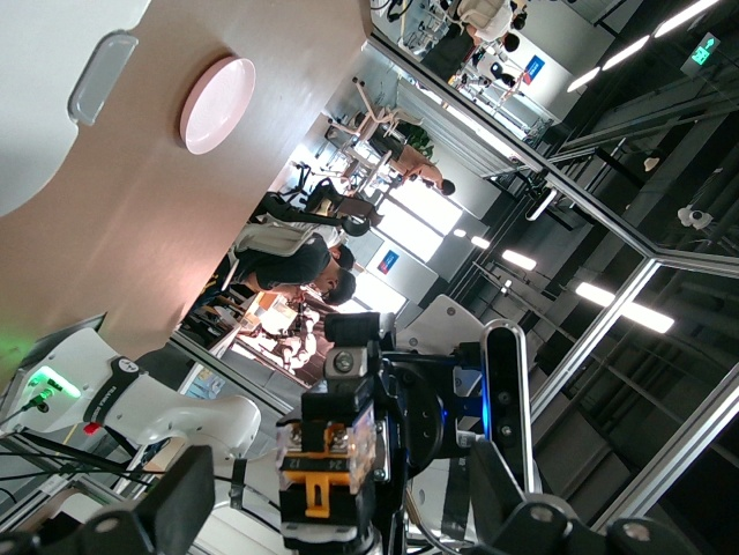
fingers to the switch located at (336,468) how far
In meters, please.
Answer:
0.007m.
